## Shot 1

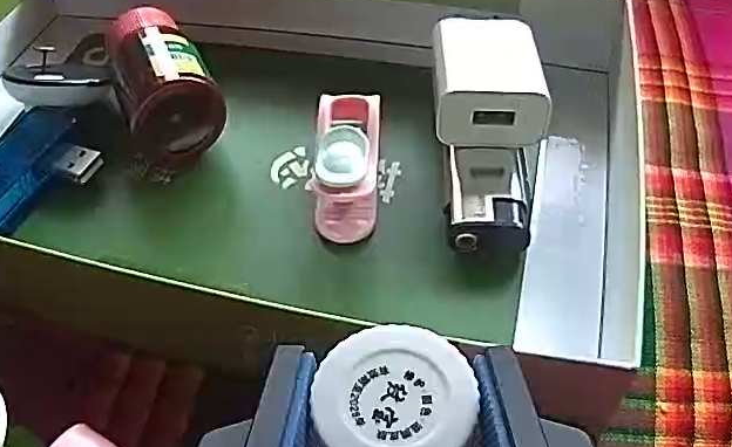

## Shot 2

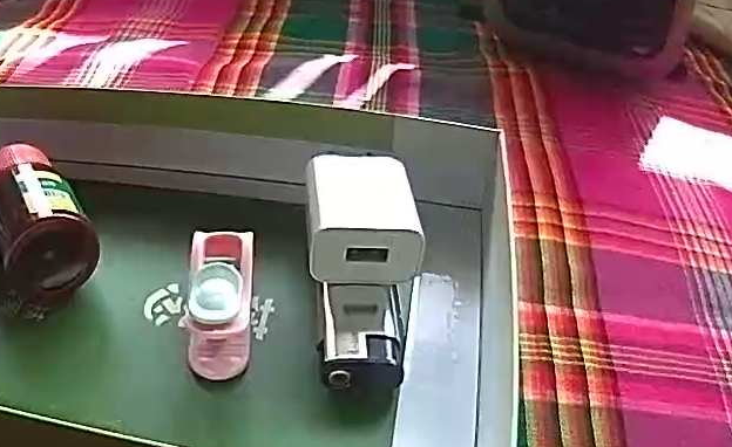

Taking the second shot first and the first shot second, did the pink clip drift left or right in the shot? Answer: Right
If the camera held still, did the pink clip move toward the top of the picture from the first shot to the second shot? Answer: No
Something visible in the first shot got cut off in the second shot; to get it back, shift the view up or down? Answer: Down
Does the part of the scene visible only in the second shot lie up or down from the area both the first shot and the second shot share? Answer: Up
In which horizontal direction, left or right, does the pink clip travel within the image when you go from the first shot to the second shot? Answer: Left
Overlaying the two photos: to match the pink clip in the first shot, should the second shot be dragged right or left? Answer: Right
